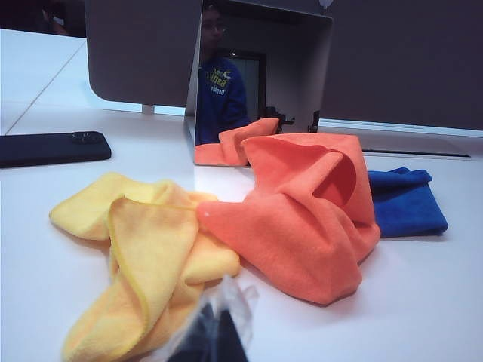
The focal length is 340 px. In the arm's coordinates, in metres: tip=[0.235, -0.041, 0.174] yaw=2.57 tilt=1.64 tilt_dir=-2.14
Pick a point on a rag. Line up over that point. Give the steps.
Rag: at (302, 211)
Going straight down, the gripper lands: below the image
Gap right in the image: about 0.069 m
Gap up in the image: about 0.211 m
Image right, in the arm's axes = (cos(yaw), sin(yaw)) = (cos(2.57), sin(2.57)) = (-0.841, 0.541)
Image up, in the arm's axes = (-sin(yaw), cos(yaw)) = (-0.541, -0.841)
Move = gap right * image right + gap up * image up = 0.069 * (-0.841, 0.541) + 0.211 * (-0.541, -0.841) = (-0.172, -0.140) m
Goal = tip + move = (0.235, -0.041) + (-0.172, -0.140) = (0.063, -0.181) m
Length of the move = sqrt((-0.172)^2 + (-0.140)^2) = 0.222 m
Lined up already (within 0.02 m)? 0.222 >= 0.02, so no
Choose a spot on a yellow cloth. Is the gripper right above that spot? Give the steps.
Yellow cloth: at (143, 256)
Going straight down, the gripper lands: below the image
Gap right in the image: about -0.064 m
Gap up in the image: about 0.157 m
Image right, in the arm's axes = (cos(yaw), sin(yaw)) = (cos(2.57), sin(2.57)) = (-0.841, 0.541)
Image up, in the arm's axes = (-sin(yaw), cos(yaw)) = (-0.541, -0.841)
Move = gap right * image right + gap up * image up = -0.064 * (-0.841, 0.541) + 0.157 * (-0.541, -0.841) = (-0.031, -0.167) m
Goal = tip + move = (0.235, -0.041) + (-0.031, -0.167) = (0.204, -0.208) m
Length of the move = sqrt((-0.031)^2 + (-0.167)^2) = 0.170 m
Lined up (within 0.02 m)? 0.170 >= 0.02, so no
